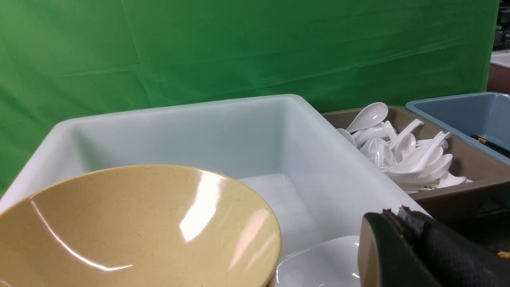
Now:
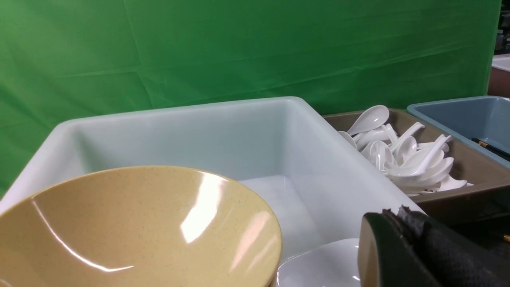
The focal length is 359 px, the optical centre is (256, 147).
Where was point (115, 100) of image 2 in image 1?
[113, 99]
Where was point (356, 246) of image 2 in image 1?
[356, 244]
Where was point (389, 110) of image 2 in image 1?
[388, 107]
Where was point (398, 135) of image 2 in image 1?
[397, 132]
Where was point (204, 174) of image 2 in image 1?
[203, 173]
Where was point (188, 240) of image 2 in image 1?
[187, 239]
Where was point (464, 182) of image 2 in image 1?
[463, 179]
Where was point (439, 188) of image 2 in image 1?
[438, 185]
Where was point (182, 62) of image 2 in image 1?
[180, 60]
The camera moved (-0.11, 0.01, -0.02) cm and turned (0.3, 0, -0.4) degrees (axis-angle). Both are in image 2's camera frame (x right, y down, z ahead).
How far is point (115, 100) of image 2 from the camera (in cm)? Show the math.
Same point in image 1: (113, 99)
Lens distortion: small
Corrected for the turn = (113, 99) rotated by (-0.3, 0, 0.4) degrees = (113, 100)
Disparity in x = 113 − 115 = -2 px, too small to triangulate
Depth by eye ≈ 61.9 cm
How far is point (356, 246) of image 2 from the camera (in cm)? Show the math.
Same point in image 1: (356, 244)
Lens distortion: small
Corrected for the turn = (356, 244) rotated by (-0.3, 0, 0.4) degrees = (355, 247)
Disparity in x = 355 − 356 = -1 px, too small to triangulate
Depth by eye ≈ 36.3 cm
